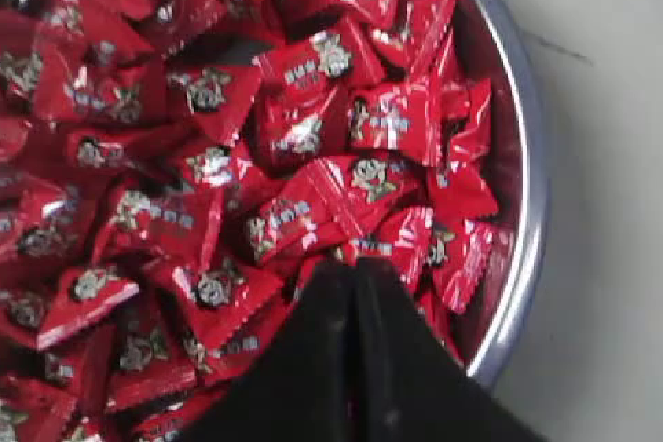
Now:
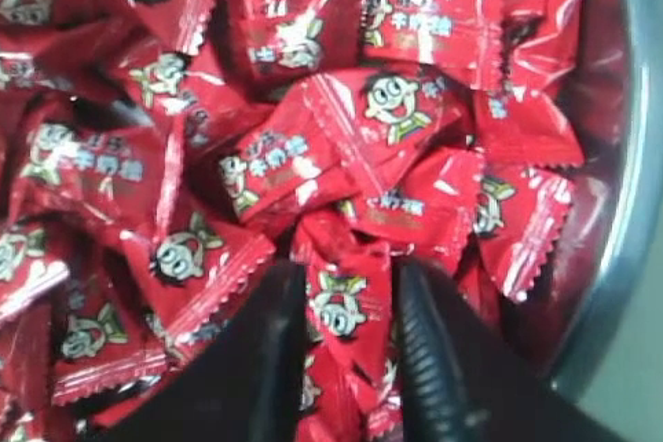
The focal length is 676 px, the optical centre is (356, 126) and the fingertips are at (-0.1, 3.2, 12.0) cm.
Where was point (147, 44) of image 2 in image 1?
[199, 141]
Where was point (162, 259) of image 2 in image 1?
[202, 290]
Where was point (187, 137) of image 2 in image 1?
[225, 201]
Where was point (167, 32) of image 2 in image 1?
[214, 132]
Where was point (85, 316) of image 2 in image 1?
[139, 335]
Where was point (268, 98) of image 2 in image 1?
[282, 177]
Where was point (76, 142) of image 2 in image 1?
[150, 200]
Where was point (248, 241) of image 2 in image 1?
[263, 279]
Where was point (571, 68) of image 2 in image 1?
[487, 150]
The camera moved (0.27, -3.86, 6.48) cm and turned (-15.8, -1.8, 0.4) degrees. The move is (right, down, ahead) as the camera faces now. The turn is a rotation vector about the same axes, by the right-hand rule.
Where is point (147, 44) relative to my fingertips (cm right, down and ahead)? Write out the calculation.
Same point in image 1: (199, 141)
Lens distortion: small
Corrected for the turn = (199, 141) rotated by (15.8, 1.8, -0.4) degrees = (216, -48)
Disparity in y = -48 - 44 = -92 px
Pixels from centre = -48 - 126 = -174 px
Depth = (focal length * move down - pixels from centre * move ahead) / disparity = (676 * (-3.86) - (-174) * 6.48) / (-92) = (-2609.36 - (-1127.52)) / (-92) = -1481.84 / (-92) = 16.1 cm
Right of the camera = (x - centre x) * depth / focal length = (147 - 356) * 16.1 / 676 = -5.0 cm
Down from the camera = (y - centre y) * depth / focal length = (44 - 126) * 16.1 / 676 = -2.0 cm
Offset = (right, down, depth) - fingertips = (-5.0, -2.0, 16.1) - (-0.1, 3.2, 12.0) = (-4.9, -5.2, 4.1) cm
Between the fingers? no
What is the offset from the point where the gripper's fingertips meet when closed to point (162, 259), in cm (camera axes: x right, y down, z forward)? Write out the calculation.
Same point in image 1: (202, 290)
Lens distortion: small
Corrected for the turn = (202, 290) rotated by (15.8, 1.8, -0.4) degrees = (229, 101)
Disparity in y = 101 - 259 = -158 px
Pixels from centre = 101 - 126 = -25 px
Depth = (focal length * move down - pixels from centre * move ahead) / disparity = (676 * (-3.86) - (-25) * 6.48) / (-158) = (-2609.36 - (-162)) / (-158) = -2447.36 / (-158) = 15.5 cm
Right of the camera = (x - centre x) * depth / focal length = (162 - 356) * 15.5 / 676 = -4.4 cm
Down from the camera = (y - centre y) * depth / focal length = (259 - 126) * 15.5 / 676 = 3.0 cm
Offset = (right, down, depth) - fingertips = (-4.4, 3.0, 15.5) - (-0.1, 3.2, 12.0) = (-4.3, -0.2, 3.5) cm
Between the fingers? no
